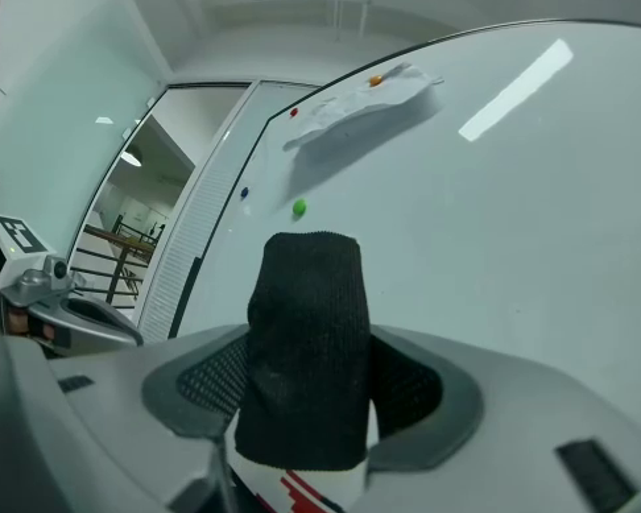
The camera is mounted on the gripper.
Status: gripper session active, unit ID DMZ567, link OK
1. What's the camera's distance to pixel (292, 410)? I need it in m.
0.081
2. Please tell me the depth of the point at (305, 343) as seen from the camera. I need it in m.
0.088
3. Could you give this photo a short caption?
Gripper facing a whiteboard with magnets
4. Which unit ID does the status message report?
DMZ567
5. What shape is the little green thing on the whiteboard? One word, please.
Round
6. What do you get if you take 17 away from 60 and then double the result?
86
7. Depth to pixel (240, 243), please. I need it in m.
0.380
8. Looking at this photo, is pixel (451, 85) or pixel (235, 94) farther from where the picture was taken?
pixel (235, 94)
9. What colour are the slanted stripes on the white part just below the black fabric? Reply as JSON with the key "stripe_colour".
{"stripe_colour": "red"}
